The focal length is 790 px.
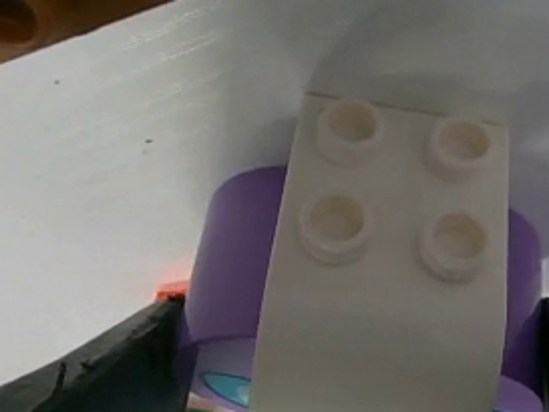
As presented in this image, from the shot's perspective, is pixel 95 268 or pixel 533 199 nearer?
pixel 533 199

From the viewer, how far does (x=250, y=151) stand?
0.438 ft

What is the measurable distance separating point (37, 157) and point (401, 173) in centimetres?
6.9

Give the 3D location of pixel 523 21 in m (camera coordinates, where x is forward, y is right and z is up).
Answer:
(0.099, 0.032, 0.024)

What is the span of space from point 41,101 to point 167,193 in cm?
2.8

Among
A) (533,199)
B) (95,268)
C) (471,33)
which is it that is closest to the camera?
(471,33)

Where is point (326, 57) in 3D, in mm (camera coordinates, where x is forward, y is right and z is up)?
(111, 8, 21)

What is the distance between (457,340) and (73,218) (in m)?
0.089

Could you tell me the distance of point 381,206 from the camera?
4.24 inches

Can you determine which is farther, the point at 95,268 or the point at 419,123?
the point at 95,268

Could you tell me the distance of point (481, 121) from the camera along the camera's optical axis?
0.114 m

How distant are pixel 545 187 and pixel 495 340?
0.123ft

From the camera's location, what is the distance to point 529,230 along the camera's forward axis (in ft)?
0.436

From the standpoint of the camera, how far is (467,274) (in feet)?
0.334

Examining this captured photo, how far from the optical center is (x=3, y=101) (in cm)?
13.4

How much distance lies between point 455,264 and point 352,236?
1.4 centimetres

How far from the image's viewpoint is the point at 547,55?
0.103 meters

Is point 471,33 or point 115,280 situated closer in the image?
point 471,33

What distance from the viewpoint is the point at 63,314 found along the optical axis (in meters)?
0.205

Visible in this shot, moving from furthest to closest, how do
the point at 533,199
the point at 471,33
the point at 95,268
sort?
the point at 95,268
the point at 533,199
the point at 471,33

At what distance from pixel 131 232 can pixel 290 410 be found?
6.6 cm

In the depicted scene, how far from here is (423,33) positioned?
10.4cm

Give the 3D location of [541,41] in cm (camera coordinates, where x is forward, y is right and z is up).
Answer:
(10.1, 3.5, 2.2)
